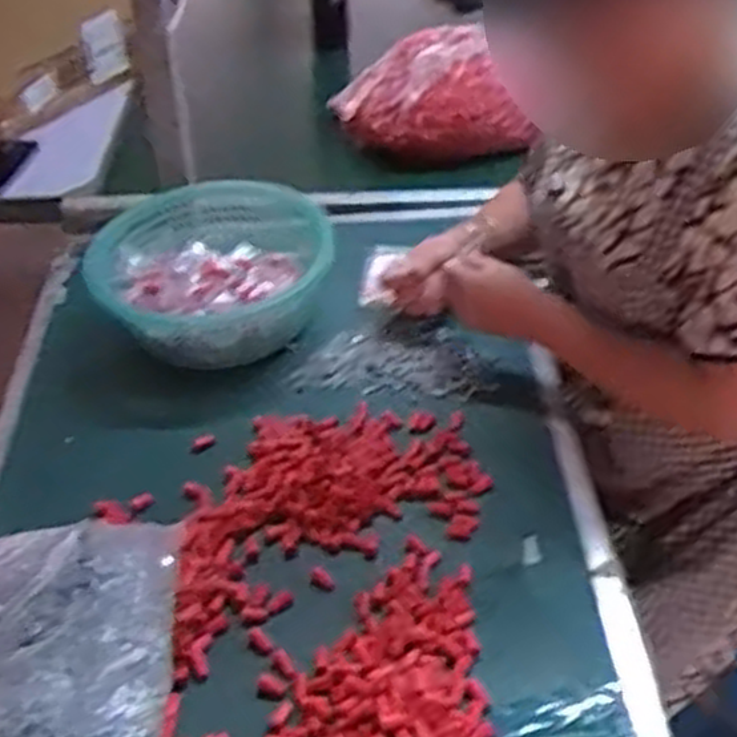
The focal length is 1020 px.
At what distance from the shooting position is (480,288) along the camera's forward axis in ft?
3.66

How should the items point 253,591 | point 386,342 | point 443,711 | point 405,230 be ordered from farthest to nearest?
point 405,230 > point 386,342 > point 253,591 > point 443,711

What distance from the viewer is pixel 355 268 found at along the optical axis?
1.27 metres

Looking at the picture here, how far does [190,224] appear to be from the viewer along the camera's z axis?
49.06 inches

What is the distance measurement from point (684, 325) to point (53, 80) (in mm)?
1095

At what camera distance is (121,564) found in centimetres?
85.9

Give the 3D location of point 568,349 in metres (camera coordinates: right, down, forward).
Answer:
(0.218, -0.021, 1.107)

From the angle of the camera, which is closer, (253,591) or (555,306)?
(253,591)

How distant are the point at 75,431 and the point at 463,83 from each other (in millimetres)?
732

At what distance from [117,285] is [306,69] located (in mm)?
879

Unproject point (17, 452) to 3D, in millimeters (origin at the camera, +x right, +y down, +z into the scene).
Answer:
(-356, 86, 1030)

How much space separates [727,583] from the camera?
108.4 centimetres

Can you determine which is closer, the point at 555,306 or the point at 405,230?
the point at 555,306

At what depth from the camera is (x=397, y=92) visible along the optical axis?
4.811 feet

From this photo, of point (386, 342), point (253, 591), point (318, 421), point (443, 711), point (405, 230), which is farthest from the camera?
point (405, 230)

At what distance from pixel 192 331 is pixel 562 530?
429 mm

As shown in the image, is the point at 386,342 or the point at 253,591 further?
the point at 386,342

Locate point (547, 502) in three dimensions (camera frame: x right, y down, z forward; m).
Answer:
(0.168, 0.125, 0.958)

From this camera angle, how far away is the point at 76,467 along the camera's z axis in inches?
40.63

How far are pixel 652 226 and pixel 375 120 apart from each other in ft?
1.98

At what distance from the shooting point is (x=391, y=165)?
1527 millimetres

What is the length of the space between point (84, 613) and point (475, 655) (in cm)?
32.2

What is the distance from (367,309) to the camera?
1.22 m
